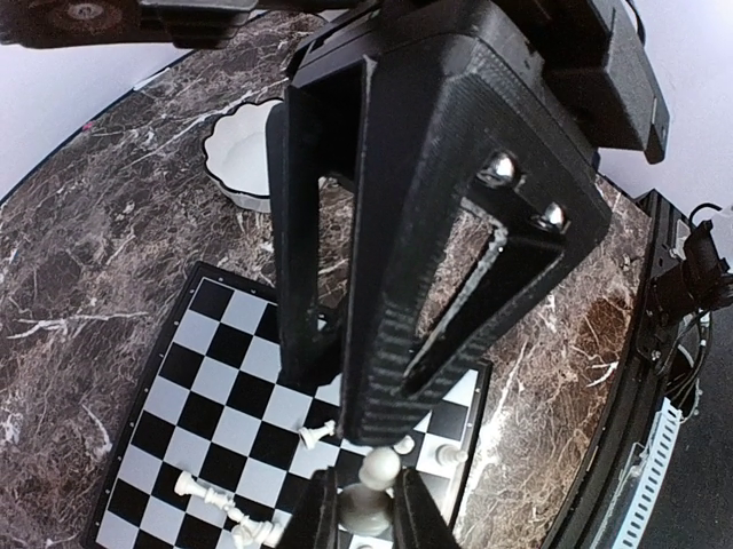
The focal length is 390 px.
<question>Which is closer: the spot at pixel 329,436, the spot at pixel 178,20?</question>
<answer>the spot at pixel 178,20</answer>
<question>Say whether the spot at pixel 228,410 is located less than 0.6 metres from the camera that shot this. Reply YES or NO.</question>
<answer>YES</answer>
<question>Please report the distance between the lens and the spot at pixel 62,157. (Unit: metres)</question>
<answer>0.387 metres</answer>
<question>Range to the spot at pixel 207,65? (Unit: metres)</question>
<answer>0.483 metres</answer>
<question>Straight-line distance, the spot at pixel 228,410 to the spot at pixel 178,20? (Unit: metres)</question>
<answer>0.285 metres</answer>
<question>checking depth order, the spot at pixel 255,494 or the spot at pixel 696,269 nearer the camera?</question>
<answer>the spot at pixel 255,494</answer>
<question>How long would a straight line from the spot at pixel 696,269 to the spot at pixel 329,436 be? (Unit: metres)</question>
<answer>0.412 metres</answer>
